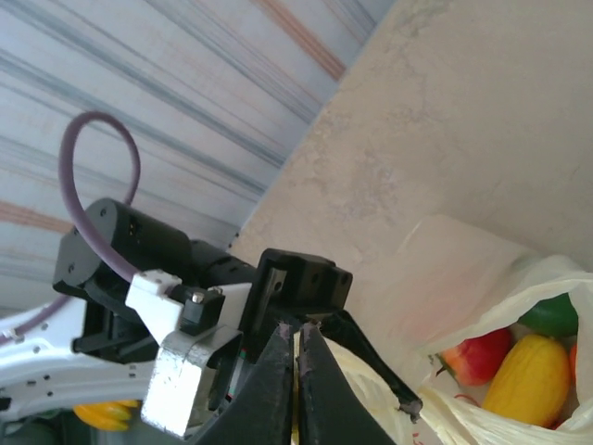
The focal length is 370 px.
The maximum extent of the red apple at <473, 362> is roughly 6.5 cm.
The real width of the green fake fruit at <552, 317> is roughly 4.1 cm.
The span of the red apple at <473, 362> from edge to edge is 4.2 cm.
